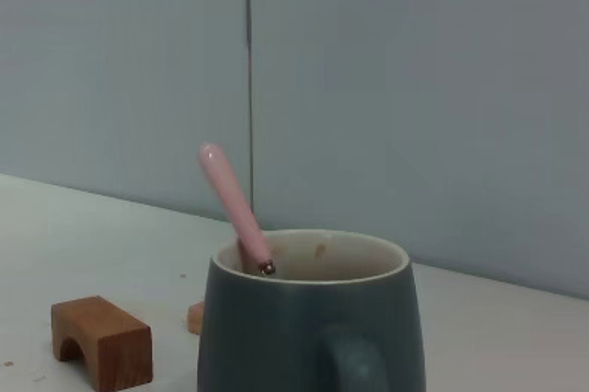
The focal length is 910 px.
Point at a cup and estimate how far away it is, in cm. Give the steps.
Pixel: (306, 364)
Edge pixels: (199, 363), (424, 374)
Span in pixels = √((424 - 199)² + (374 - 363)²) = 225 px
Real span ≈ 8.8 cm
Depth = focal length · real span / span in pixels = 910 · 8.8 / 225 = 35.6 cm
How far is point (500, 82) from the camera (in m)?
0.582
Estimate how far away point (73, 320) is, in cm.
46.1
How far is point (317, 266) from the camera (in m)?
0.404
